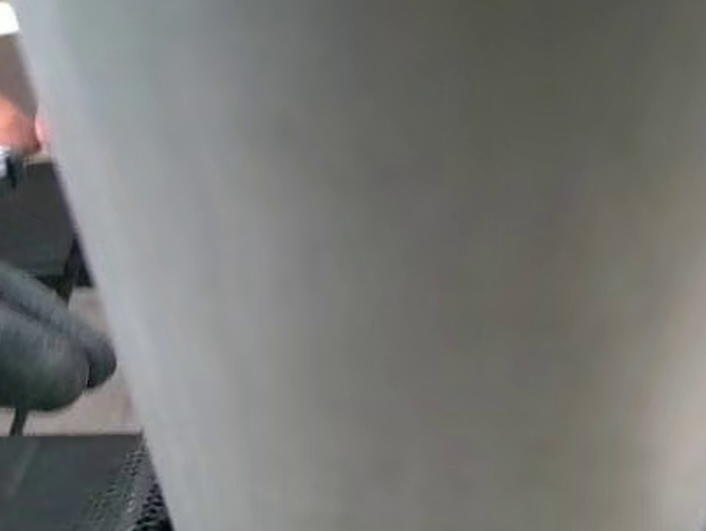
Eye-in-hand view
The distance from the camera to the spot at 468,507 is 2 inches.
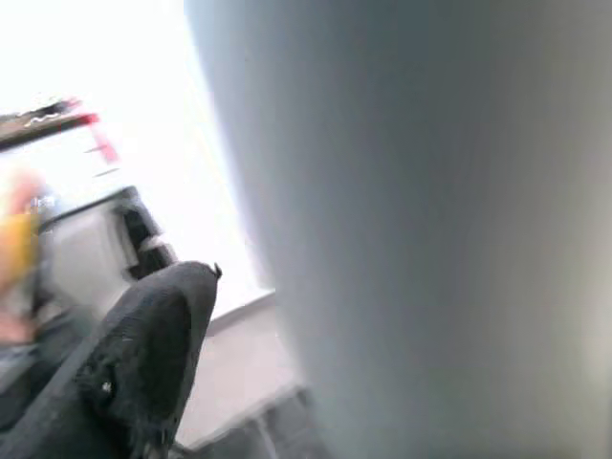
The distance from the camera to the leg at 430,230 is 2 inches.
